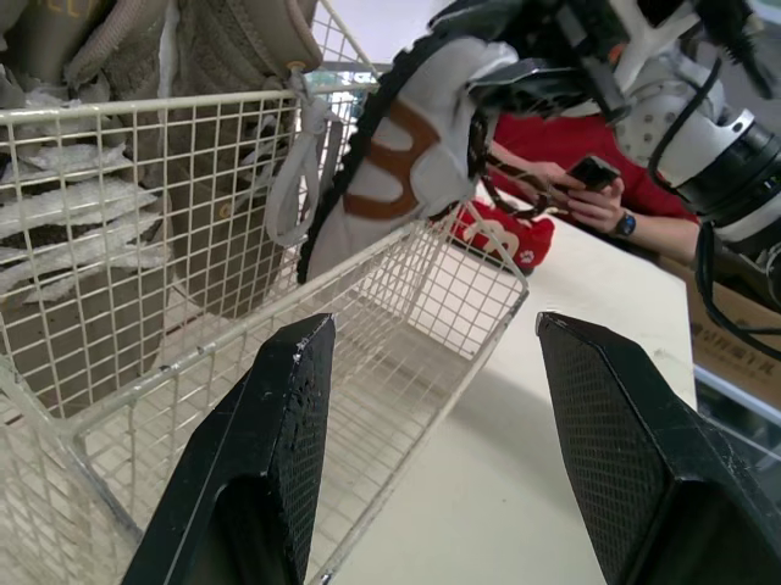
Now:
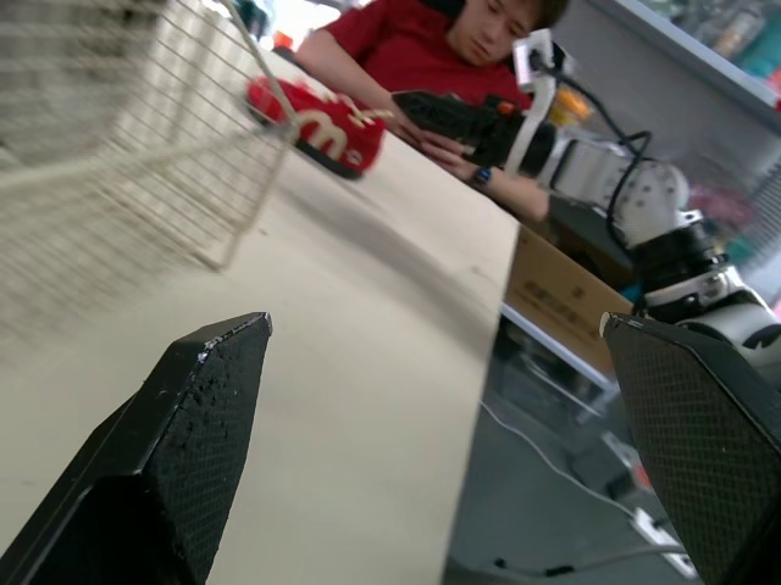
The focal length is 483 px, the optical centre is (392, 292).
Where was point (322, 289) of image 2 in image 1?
[540, 407]
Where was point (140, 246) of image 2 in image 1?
[402, 395]
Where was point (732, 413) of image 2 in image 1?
on the gripper
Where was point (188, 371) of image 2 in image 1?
on the gripper
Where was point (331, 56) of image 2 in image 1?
hidden
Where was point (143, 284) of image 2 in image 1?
[415, 432]
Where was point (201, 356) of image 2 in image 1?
on the gripper
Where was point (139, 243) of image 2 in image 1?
[400, 391]
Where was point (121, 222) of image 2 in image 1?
[383, 374]
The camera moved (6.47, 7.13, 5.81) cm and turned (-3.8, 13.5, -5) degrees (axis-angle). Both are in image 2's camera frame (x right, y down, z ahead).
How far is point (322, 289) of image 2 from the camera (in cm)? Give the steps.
Match in image 1: (540, 407)
Lens distortion: small
Without the rotation = (540, 407) rotated by (3.8, -13.5, 5) degrees = (412, 377)
Parallax in x = 412 − 322 = 90 px
Pixels from centre = 412 − 392 = 20 px
Depth = (focal length × move right − pixels from centre × move ahead) ÷ parallax = (483 × 6.47 − 20 × 5.81) ÷ 90 = (3125.01 − 116.2) ÷ 90 = 3008.81 ÷ 90 = 33.4 cm
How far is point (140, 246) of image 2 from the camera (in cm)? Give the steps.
Match in image 1: (402, 395)
Lens distortion: small
Without the rotation = (402, 395) rotated by (3.8, -13.5, 5) degrees = (279, 359)
Parallax in x = 279 − 140 = 139 px
Pixels from centre = 279 − 392 = -113 px
Depth = (focal length × move right − pixels from centre × move ahead) ÷ parallax = (483 × 6.47 − (-113) × 5.81) ÷ 139 = (3125.01 − (-656.53)) ÷ 139 = 3781.54 ÷ 139 = 27.2 cm
